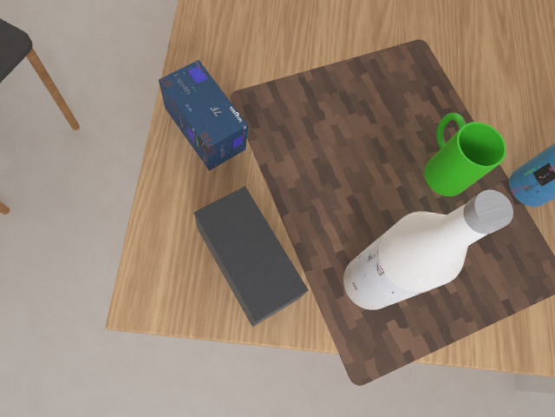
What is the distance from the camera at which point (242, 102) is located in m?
0.685

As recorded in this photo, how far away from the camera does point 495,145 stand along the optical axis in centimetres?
60.6

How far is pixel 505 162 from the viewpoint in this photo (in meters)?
0.702

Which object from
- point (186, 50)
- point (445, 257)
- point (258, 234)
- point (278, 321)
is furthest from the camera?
point (186, 50)

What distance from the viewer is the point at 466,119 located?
0.721 metres

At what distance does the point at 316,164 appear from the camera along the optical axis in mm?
663

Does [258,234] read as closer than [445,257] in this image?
No

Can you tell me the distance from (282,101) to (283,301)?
32.6 cm

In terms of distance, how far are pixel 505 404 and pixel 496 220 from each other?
1439mm

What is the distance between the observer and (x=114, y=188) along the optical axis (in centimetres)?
157.2

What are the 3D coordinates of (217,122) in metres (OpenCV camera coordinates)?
(-0.080, -0.114, 0.587)

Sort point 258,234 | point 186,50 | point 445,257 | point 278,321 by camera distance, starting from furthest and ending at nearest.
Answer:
point 186,50 > point 278,321 > point 258,234 > point 445,257

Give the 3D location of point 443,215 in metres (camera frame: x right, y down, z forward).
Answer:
(0.149, 0.007, 0.398)

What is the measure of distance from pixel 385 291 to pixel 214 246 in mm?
205

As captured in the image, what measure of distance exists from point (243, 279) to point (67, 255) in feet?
3.811

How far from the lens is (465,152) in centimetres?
66.2

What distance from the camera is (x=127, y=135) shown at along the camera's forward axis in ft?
5.404

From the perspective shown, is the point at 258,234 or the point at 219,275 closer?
the point at 258,234

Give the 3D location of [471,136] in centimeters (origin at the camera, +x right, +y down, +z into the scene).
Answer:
(27.4, -10.1, 62.8)

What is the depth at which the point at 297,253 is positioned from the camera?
2.014 feet

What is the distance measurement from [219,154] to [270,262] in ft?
0.580

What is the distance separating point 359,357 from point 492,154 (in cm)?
33.2
